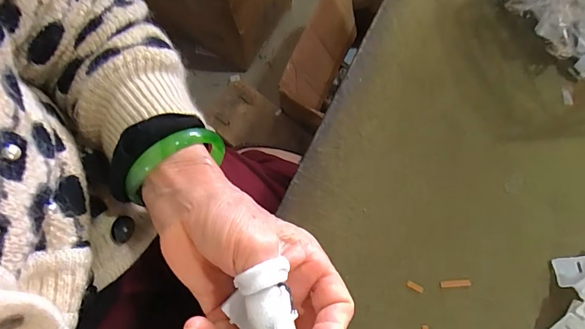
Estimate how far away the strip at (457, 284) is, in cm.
27.7
